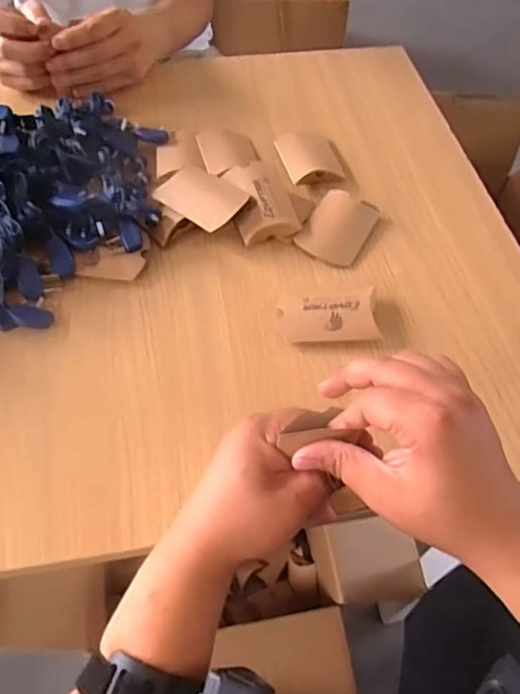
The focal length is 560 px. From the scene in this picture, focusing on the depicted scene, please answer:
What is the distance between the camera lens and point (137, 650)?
298mm

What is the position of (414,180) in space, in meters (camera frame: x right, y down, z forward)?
(0.166, -0.179, 0.599)

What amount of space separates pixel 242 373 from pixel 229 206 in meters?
0.167

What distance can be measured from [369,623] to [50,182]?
933 millimetres

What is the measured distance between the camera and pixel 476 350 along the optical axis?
474mm

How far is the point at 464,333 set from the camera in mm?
483

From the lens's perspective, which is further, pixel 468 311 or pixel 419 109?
pixel 419 109

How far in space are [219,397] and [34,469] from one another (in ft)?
0.477

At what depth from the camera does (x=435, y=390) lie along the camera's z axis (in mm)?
306

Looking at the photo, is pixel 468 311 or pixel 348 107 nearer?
pixel 468 311

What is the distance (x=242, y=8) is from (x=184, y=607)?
1796 mm

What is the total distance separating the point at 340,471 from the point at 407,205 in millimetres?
352

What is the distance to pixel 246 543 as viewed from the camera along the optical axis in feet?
1.049

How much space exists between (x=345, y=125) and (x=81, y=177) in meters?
0.306

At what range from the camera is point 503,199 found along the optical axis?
119.0cm

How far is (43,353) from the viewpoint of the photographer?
18.40 inches

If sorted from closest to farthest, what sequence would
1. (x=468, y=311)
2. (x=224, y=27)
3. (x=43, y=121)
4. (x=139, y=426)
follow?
(x=139, y=426) → (x=468, y=311) → (x=43, y=121) → (x=224, y=27)

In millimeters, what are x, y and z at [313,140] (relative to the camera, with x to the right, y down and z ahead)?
(59, -231, 622)

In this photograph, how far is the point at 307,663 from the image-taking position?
0.673 m

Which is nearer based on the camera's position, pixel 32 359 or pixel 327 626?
pixel 32 359

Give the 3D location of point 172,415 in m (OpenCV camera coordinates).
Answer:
(-0.068, 0.053, 0.435)

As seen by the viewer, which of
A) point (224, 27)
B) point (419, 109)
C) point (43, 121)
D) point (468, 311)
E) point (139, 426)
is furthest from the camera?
point (224, 27)

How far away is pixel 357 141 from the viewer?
635mm
